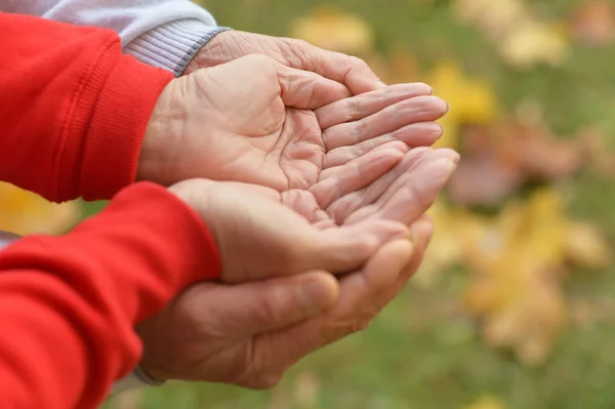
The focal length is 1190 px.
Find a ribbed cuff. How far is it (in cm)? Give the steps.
Location: (117, 124)
Edges: (94, 199), (135, 59)
Apparent span = sqrt((135 - 94)**2 + (199 - 59)**2) = 146 px
Actual span ~ 8.7 cm
Distance from the camera = focal length * actual span / apparent span = 1190 * 8.7 / 146 = 70.9 cm
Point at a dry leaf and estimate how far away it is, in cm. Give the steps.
Location: (519, 276)
Edges: (519, 202), (519, 358)
Apparent span = 358 - 202 = 156 px
Actual span ~ 13.3 cm
Distance from the camera = focal length * actual span / apparent span = 1190 * 13.3 / 156 = 101.5 cm
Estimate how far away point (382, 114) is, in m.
0.754
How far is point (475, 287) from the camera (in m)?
1.014
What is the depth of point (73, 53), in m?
0.713
